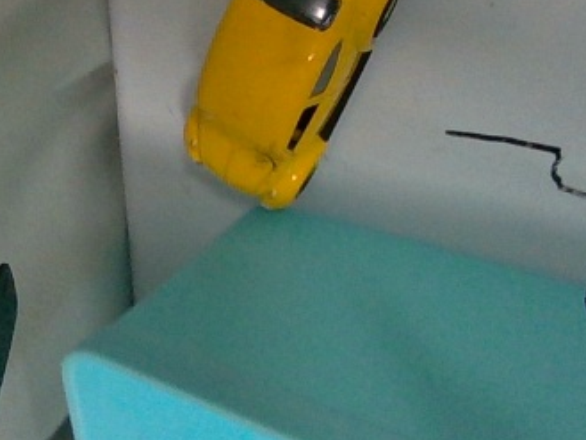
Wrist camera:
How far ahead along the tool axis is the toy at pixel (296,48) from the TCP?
10.9cm
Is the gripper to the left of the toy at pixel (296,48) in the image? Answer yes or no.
yes
